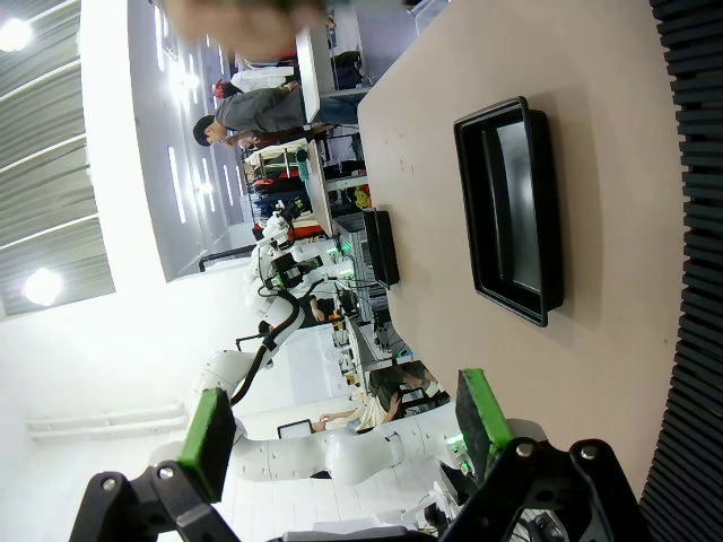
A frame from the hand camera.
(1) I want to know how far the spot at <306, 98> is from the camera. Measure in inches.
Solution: It's roughly 76.2 in from the lens.
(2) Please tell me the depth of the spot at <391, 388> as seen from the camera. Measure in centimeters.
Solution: Somewhere near 298.6 cm.
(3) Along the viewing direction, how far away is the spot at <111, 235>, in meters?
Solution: Close to 3.915 m.
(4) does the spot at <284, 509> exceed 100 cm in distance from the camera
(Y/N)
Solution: Y.
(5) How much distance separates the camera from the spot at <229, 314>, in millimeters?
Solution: 4418 mm or so.
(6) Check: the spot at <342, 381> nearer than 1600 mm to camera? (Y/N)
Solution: N.
